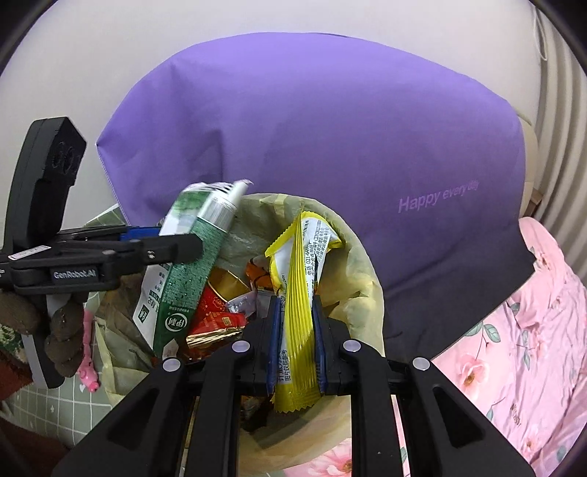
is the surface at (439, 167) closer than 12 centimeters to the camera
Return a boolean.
false
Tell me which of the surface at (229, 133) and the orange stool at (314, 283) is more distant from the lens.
no orange stool in this image
